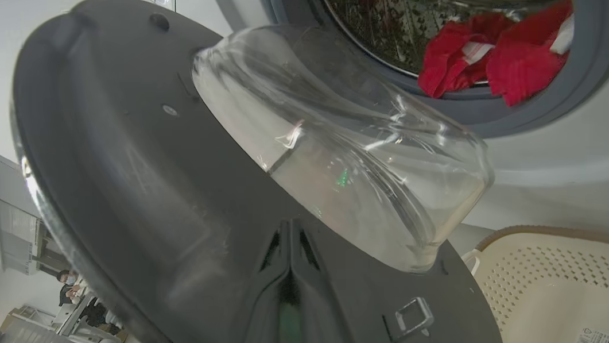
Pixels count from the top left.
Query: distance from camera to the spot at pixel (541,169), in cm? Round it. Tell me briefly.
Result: I'd estimate 34 cm.
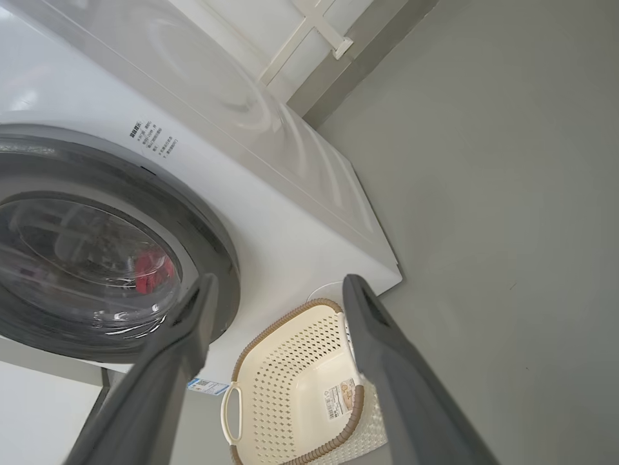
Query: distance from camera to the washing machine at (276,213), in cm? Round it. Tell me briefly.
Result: I'd estimate 45 cm.
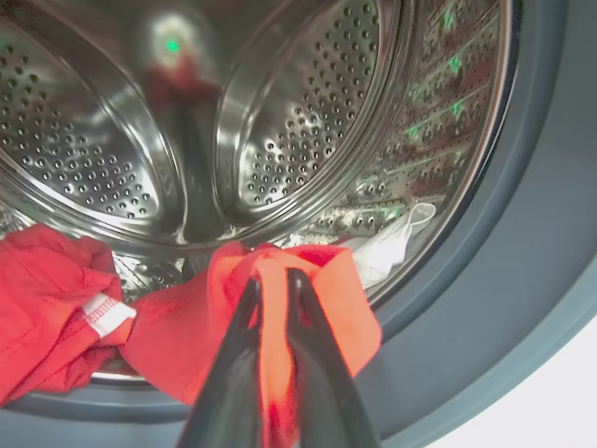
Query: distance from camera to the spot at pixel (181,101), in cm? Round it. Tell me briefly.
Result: I'd estimate 36 cm.
